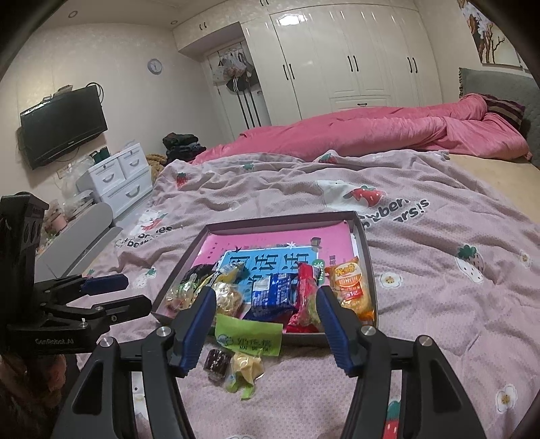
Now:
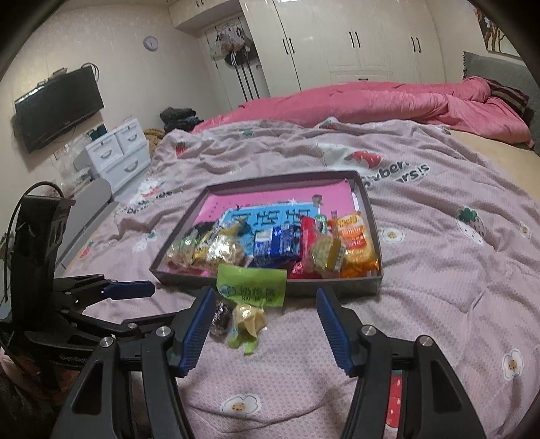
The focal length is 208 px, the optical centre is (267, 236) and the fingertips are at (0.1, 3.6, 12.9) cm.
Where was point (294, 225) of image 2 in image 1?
[292, 273]
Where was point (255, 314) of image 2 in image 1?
[251, 364]
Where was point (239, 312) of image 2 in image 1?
[236, 362]
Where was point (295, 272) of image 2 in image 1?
[291, 323]
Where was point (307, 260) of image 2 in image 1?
[304, 312]
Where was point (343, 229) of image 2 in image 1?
[340, 279]
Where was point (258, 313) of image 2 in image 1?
[255, 362]
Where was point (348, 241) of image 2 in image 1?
[344, 291]
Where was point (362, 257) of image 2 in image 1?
[359, 309]
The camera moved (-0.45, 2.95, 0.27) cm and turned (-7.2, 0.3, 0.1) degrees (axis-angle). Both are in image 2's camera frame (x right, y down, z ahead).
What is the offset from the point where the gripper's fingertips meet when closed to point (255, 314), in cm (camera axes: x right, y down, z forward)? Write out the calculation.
In image 1: (251, 364)
Lens distortion: too large to triangulate
Estimated depth ≈ 19.4 cm
Right of the camera ≈ -1.2 cm
Down from the camera ≈ 7.6 cm
Offset = (right, down, depth) - fingertips = (-1.2, 7.6, 19.4) - (0.1, 3.6, 12.9) = (-1.3, 4.0, 6.5) cm
Between the fingers? no
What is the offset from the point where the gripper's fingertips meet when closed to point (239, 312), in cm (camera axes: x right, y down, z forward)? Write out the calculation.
In image 1: (236, 362)
Lens distortion: too large to triangulate
Estimated depth ≈ 19.8 cm
Right of the camera ≈ -2.9 cm
Down from the camera ≈ 7.7 cm
Offset = (right, down, depth) - fingertips = (-2.9, 7.7, 19.8) - (0.1, 3.6, 12.9) = (-3.0, 4.1, 6.9) cm
Between the fingers? no
